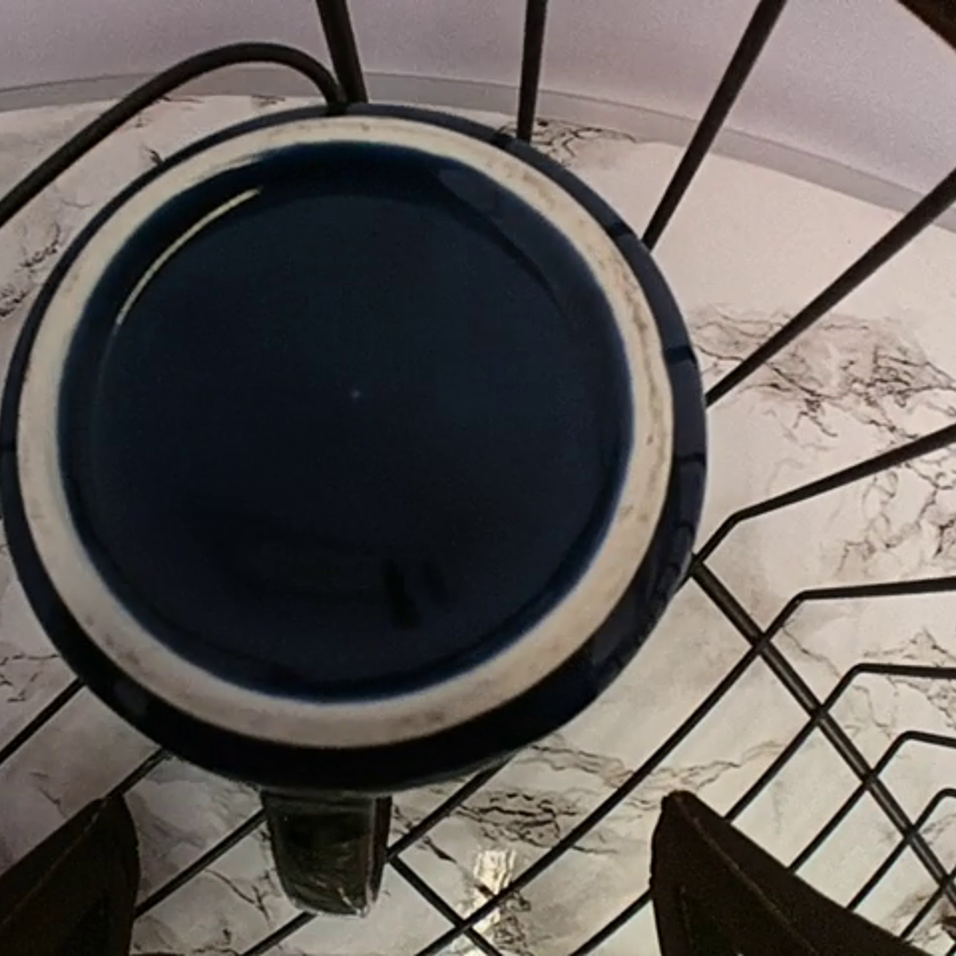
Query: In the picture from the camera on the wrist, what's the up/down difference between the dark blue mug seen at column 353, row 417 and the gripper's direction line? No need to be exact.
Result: Up: 66 millimetres.
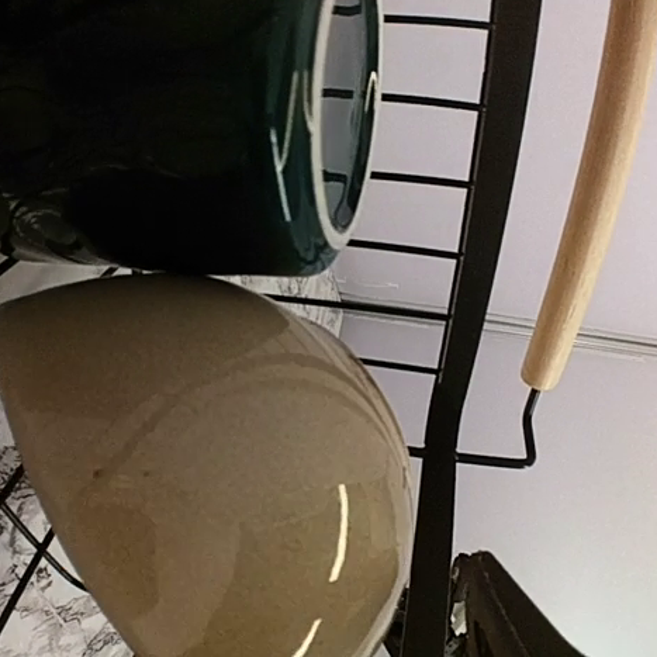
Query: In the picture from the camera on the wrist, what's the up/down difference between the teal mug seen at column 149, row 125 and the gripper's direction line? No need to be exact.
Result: Up: 89 millimetres.
